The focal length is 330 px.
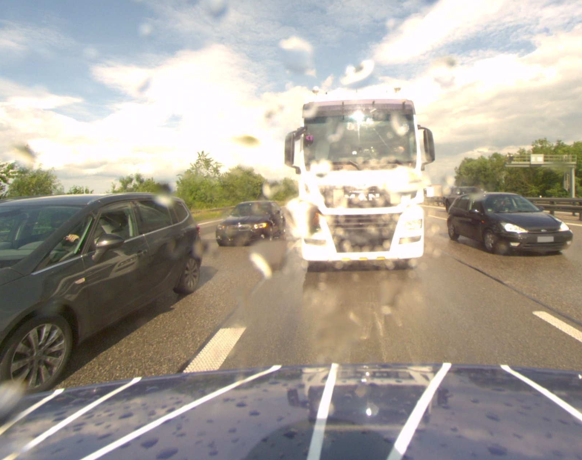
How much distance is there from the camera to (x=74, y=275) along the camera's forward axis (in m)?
3.52

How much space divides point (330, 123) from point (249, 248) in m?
5.94

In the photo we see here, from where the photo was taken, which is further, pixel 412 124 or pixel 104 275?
pixel 412 124

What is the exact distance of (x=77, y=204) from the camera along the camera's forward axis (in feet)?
64.5

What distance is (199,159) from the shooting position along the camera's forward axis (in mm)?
51843

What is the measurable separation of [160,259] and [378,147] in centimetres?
567

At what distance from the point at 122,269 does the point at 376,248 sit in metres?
4.19

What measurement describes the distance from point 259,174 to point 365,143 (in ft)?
192

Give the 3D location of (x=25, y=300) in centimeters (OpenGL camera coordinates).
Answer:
(-206, -53, -300)

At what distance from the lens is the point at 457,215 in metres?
9.30

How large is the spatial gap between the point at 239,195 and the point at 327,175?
44623 millimetres

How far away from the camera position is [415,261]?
620 cm

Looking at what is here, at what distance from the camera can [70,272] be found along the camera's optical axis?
11.4 ft

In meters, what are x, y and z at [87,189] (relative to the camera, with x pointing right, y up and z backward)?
(-11.72, 2.49, -21.24)

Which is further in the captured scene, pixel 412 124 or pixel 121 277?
pixel 412 124

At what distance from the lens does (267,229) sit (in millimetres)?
10850

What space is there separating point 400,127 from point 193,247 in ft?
14.5

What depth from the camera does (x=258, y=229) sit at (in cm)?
1066

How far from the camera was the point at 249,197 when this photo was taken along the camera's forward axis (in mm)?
57984

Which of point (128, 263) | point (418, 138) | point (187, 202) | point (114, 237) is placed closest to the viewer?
point (128, 263)

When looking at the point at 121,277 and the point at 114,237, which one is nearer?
the point at 121,277

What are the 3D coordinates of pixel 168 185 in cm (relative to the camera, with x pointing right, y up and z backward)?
(-1277, 489, -3727)

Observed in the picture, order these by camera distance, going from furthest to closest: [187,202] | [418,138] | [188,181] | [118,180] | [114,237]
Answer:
[188,181], [187,202], [118,180], [418,138], [114,237]
